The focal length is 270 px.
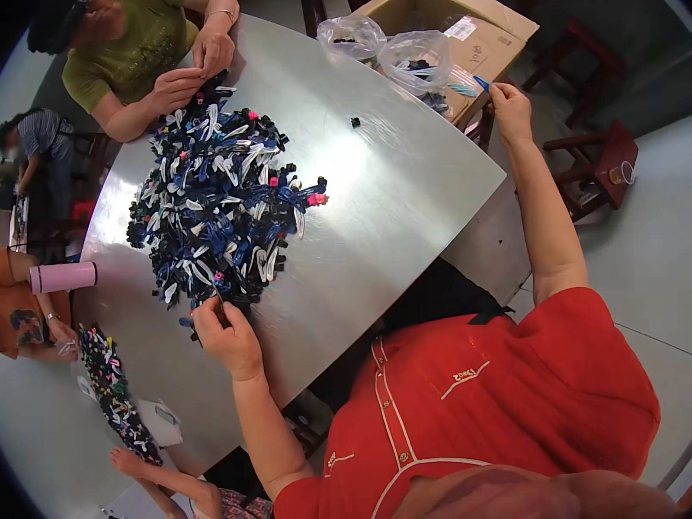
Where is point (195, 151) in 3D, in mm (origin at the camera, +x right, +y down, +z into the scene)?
(-237, -168, 343)

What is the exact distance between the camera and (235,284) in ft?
1.178

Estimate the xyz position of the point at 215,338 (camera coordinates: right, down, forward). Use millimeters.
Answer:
(-175, 103, 313)

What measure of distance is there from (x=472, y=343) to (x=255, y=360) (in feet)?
0.919

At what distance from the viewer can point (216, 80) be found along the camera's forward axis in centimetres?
36.8

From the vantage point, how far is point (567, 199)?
2.560 ft

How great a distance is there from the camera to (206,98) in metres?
0.367

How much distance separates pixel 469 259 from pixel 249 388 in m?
0.946

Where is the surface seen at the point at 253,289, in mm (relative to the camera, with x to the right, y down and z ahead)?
(-132, 42, 361)

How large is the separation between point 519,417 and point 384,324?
36.6 centimetres

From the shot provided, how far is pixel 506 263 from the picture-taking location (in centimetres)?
101.7

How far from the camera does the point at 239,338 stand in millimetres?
328

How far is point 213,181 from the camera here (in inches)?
12.53

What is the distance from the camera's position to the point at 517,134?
0.296 metres

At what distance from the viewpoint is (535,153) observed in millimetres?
290

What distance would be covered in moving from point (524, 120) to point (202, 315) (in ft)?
1.752
